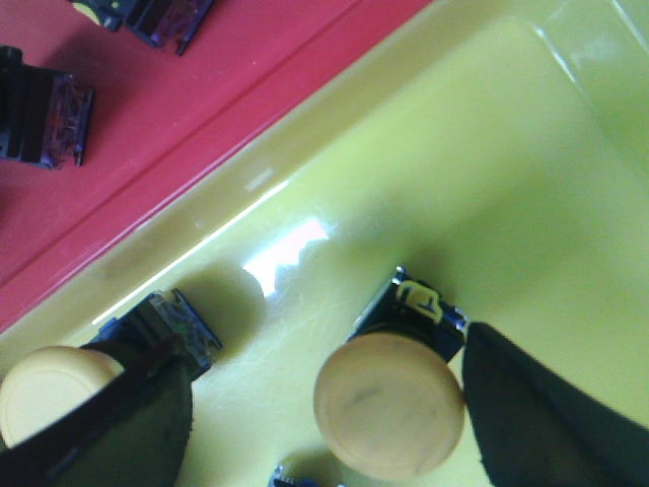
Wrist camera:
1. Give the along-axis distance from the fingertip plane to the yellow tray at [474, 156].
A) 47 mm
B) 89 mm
B)
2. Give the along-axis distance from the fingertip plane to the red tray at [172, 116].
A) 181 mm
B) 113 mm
B)
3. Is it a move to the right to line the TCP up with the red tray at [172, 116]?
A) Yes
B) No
B)
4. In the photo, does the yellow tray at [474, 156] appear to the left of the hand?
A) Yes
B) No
B)
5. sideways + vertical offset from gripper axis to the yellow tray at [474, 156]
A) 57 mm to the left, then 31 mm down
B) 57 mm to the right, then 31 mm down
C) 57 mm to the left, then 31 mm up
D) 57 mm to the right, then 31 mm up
D)
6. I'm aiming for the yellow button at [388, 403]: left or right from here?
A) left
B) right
B)
